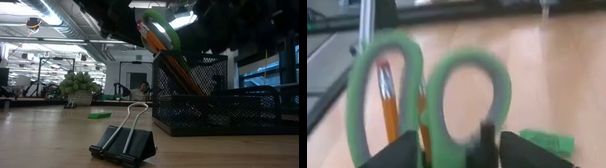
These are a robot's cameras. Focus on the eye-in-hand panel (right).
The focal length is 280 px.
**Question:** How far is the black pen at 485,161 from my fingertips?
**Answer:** The gap from the gripper tips to the black pen at 485,161 is around 1.0 cm.

